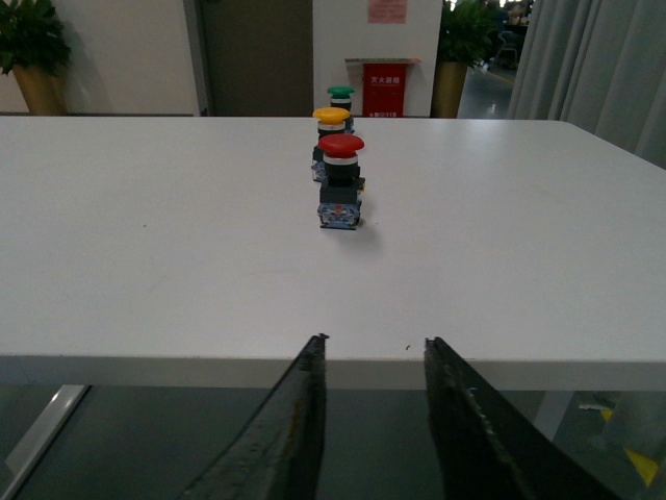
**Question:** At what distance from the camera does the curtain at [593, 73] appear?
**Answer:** I'd say 45.3 inches.

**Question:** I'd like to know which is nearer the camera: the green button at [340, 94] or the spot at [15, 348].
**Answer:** The spot at [15, 348], by the look of it.

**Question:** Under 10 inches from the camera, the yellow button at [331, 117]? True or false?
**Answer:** False

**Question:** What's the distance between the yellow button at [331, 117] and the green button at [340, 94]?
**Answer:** I get 6.1 inches.

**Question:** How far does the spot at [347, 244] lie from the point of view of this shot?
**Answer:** 13.8 inches, roughly.

